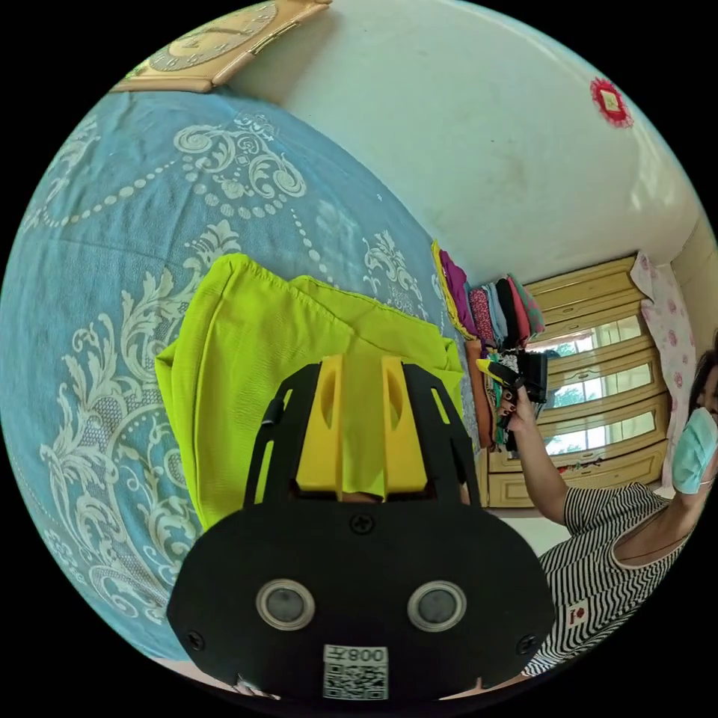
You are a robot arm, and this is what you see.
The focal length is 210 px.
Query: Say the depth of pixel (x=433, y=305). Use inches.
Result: It's roughly 41.1in from the lens.
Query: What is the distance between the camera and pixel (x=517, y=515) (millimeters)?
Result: Its depth is about 1953mm.
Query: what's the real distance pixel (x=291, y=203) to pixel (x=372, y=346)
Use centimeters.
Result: Looks like 43.1cm.
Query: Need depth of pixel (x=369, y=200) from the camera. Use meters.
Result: It's roughly 0.739m from the lens.
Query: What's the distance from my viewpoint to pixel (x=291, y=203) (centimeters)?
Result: The camera is 42.6cm from pixel (x=291, y=203).
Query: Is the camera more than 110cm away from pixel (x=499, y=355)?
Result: Yes.
